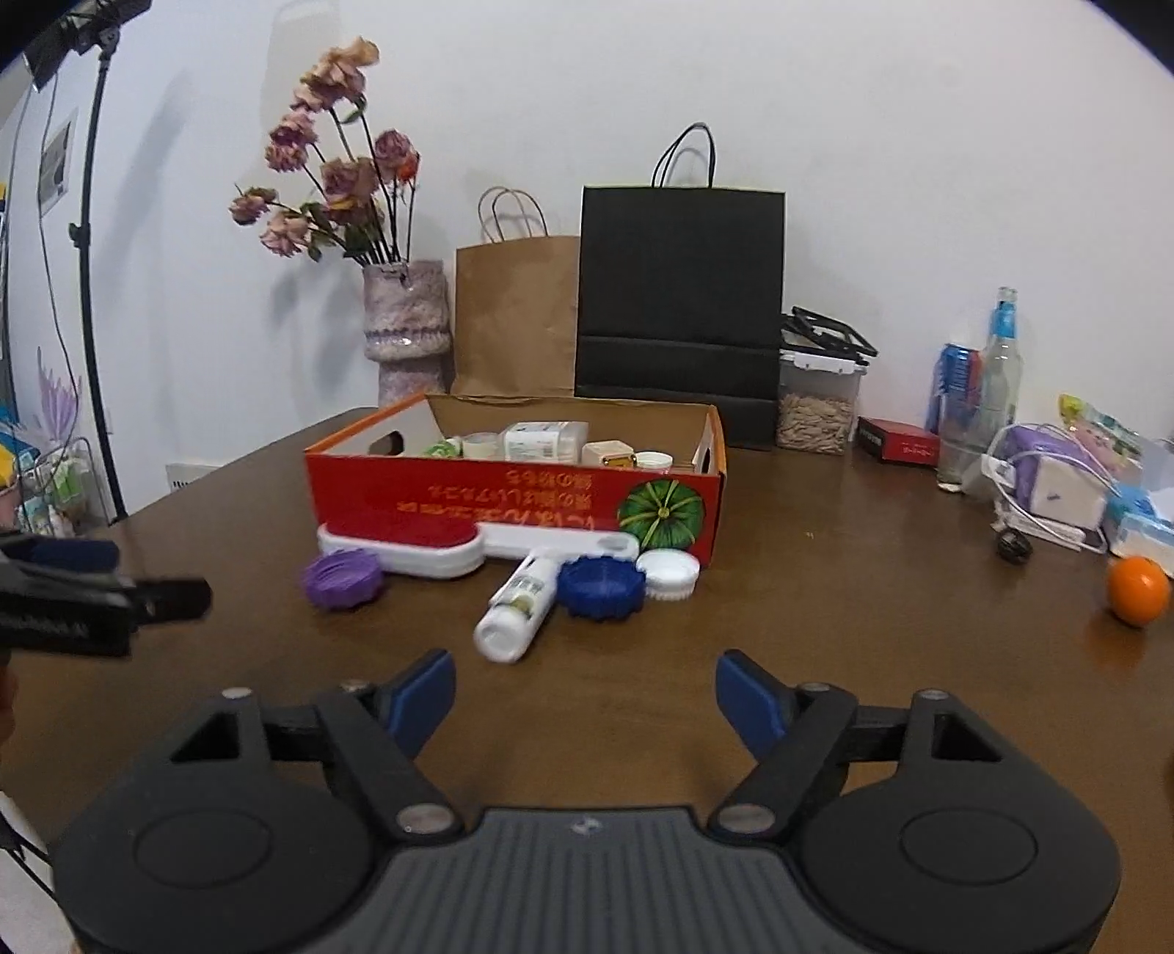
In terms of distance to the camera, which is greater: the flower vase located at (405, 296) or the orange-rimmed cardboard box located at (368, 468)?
flower vase
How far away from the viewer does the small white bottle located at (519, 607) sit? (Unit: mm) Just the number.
288
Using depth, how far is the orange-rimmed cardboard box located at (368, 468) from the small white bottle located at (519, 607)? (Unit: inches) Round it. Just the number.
8
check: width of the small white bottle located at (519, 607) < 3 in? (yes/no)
Yes.
